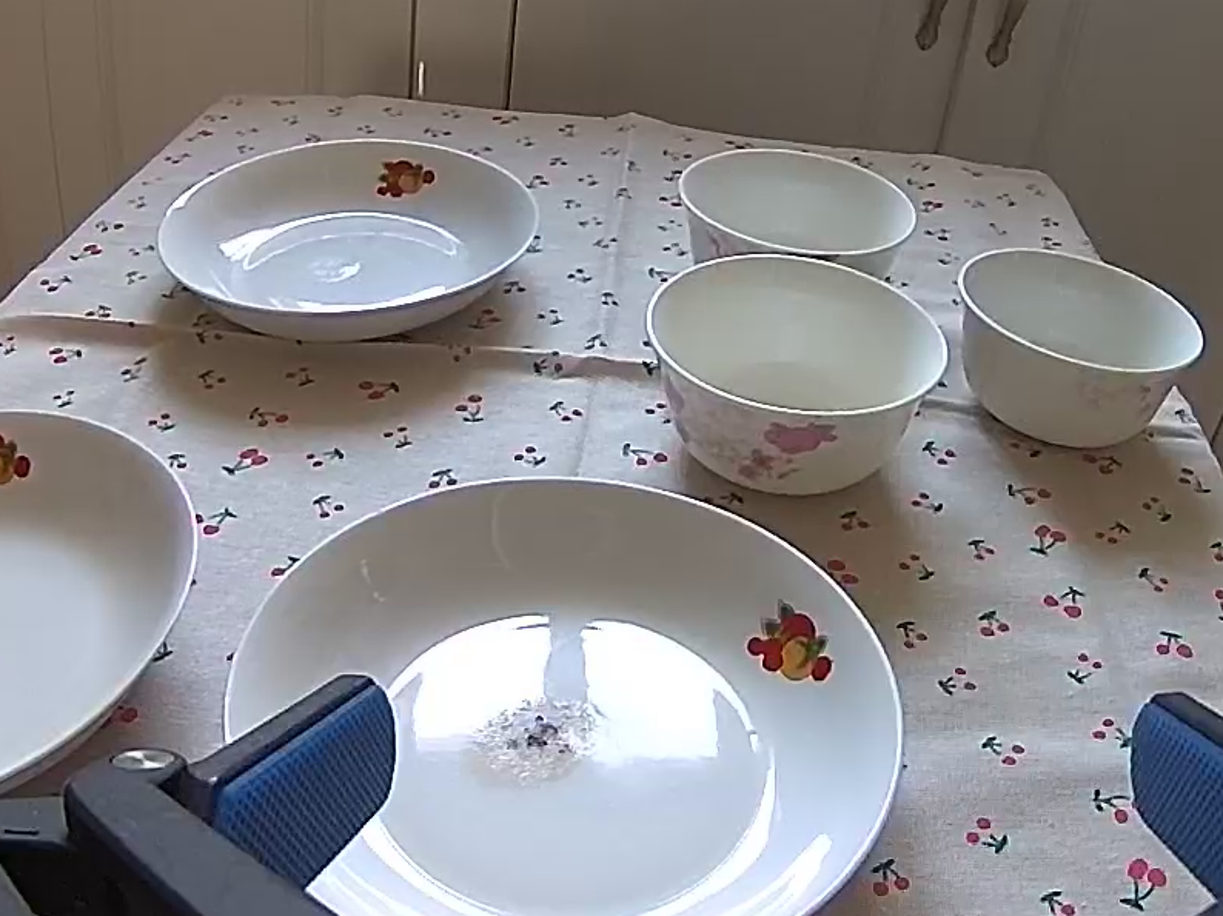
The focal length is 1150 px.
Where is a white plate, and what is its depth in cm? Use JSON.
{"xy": [621, 801], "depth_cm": 29.7}
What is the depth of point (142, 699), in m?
0.301
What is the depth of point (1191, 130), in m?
0.972
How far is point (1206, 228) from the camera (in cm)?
103.4
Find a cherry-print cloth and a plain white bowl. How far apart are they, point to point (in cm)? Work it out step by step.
Cherry-print cloth: pixel (1032, 585), depth ~ 40.1 cm
Plain white bowl: pixel (1066, 384), depth ~ 43.8 cm
Difference across the image ~ 7.7 cm
Depth difference = 43.8 - 40.1 = 3.7 cm
Distance = sqrt(difference across the image**2 + depth difference**2) = sqrt(7.7**2 + 3.7**2) = 8.5 cm
